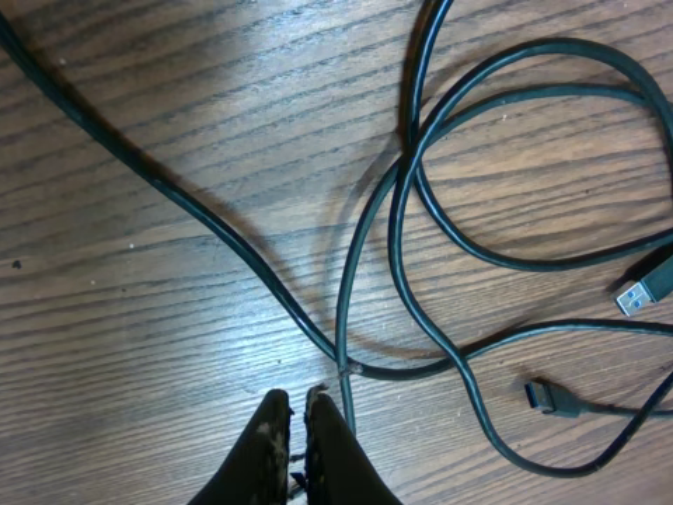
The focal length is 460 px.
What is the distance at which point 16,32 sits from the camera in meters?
0.114

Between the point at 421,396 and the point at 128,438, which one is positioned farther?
the point at 421,396

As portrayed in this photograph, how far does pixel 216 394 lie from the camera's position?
187mm

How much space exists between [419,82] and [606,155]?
8.7 centimetres

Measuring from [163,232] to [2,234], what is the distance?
49mm

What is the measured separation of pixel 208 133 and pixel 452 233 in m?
0.095

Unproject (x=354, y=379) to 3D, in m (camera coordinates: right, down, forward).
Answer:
(0.007, 0.057, 0.204)

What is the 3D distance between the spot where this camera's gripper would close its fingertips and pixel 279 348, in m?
0.092

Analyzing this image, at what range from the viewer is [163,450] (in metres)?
0.195

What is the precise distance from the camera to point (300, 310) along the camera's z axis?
17.4 cm

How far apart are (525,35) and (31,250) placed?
0.174 m

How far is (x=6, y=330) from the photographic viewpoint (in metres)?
0.150

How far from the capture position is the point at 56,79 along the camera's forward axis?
0.121 m

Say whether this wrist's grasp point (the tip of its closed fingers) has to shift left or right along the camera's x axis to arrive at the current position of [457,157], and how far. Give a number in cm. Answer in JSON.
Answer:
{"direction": "right", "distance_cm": 5.1}

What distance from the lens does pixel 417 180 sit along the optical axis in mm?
163

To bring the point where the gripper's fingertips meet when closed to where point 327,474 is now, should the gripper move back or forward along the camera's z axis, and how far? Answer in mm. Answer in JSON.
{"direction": "back", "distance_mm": 34}

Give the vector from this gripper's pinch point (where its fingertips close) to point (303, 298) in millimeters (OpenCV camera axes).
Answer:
(-5, -16, 82)

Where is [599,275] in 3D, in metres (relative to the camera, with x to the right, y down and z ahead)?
(0.118, 0.010, 0.212)

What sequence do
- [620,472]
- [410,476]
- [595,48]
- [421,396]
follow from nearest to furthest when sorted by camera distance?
1. [595,48]
2. [421,396]
3. [410,476]
4. [620,472]

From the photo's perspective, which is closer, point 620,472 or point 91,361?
point 91,361

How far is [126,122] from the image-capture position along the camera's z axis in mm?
131

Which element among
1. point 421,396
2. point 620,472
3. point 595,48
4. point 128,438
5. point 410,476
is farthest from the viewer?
point 620,472

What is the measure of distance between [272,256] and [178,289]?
0.036 meters

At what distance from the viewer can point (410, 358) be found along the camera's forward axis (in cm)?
20.7

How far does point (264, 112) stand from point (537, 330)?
15.8 cm

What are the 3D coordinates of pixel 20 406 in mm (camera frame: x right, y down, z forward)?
(-122, 59, 165)
